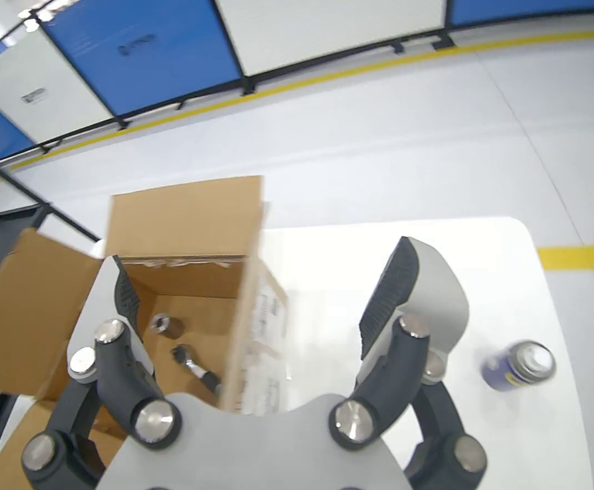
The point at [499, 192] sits 119.8 centimeters from the camera.
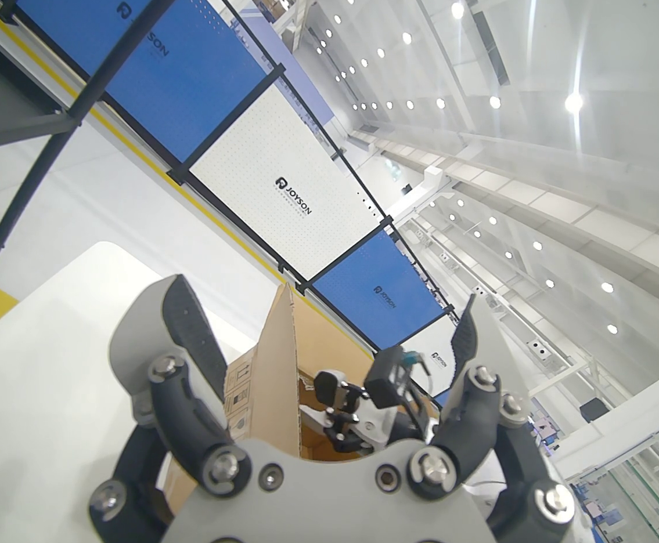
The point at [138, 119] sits 196.0 centimeters from the camera.
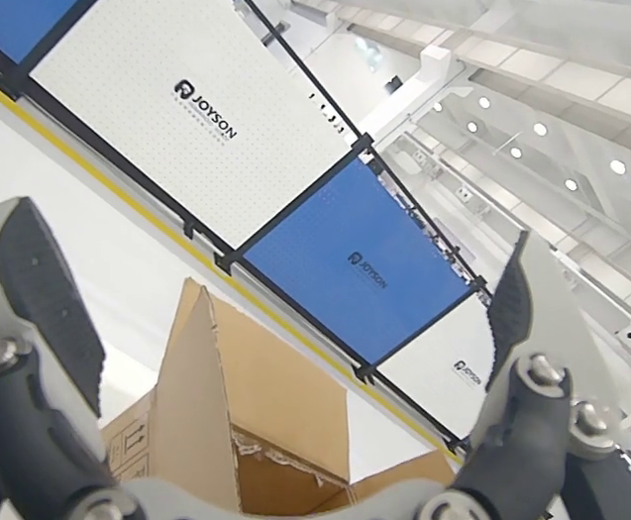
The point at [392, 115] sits 717.5 centimeters from the camera.
